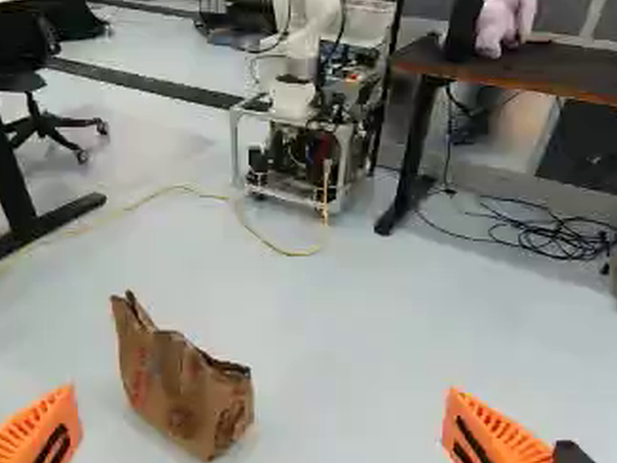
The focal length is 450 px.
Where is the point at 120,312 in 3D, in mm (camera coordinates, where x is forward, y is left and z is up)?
(958, 419, -177)

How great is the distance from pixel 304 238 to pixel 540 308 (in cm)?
85.9

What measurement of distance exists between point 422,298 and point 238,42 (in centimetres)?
370.0

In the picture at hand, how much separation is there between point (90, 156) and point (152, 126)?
503 millimetres

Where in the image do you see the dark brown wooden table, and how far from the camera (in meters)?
(568, 73), 1.560 meters

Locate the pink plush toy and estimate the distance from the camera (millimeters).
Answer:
[505,12], 1655 millimeters

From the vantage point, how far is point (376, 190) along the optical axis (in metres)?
2.210

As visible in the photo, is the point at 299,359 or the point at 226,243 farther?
the point at 226,243

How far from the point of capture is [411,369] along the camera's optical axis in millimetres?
1294

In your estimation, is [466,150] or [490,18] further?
[466,150]

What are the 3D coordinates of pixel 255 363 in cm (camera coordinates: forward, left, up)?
(126.2, 15.4, -38.1)

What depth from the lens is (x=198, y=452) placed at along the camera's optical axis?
98.1 cm

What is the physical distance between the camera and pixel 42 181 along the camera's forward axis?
6.967 ft

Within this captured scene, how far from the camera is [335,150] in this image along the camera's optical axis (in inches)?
72.50

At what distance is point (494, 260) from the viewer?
1.777 m

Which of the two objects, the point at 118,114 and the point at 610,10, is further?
the point at 118,114

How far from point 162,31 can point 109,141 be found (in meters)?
2.926

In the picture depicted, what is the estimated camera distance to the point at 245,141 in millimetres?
2396

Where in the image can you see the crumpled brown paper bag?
(185, 391)

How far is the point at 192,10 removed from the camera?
19.197 ft
